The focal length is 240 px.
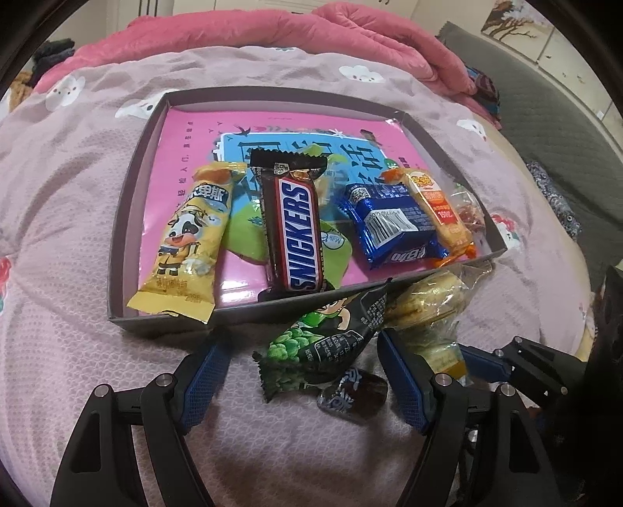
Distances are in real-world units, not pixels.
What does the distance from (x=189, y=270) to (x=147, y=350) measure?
47 mm

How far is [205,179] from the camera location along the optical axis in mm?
126

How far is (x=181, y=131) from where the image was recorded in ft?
0.567

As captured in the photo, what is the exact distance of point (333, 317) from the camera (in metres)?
0.101

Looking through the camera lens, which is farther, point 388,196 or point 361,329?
point 388,196

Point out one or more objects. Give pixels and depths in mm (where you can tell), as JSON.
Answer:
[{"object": "mauve cover", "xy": [78, 194]}, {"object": "dark grey tray", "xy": [163, 323], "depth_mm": 86}, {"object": "blue packet", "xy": [393, 226], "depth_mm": 135}, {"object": "pink quilt", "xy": [272, 35]}, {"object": "green pea packet", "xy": [322, 346], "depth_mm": 87}, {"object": "orange packet", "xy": [440, 206], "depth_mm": 170}]

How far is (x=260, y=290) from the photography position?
0.129m

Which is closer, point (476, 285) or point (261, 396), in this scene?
point (261, 396)

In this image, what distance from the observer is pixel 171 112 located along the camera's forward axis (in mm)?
175

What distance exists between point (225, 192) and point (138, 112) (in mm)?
187

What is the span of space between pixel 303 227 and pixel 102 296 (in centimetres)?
12.1

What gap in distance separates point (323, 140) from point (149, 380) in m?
0.238

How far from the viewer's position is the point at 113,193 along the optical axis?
0.422 ft

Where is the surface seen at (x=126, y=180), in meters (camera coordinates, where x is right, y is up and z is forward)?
(-0.107, 0.051, 0.106)

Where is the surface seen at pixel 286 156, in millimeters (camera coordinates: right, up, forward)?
(-11, 58, 115)

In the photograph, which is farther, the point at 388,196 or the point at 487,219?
the point at 487,219

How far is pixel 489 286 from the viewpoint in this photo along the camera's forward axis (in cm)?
18.2

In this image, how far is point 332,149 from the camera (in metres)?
0.208
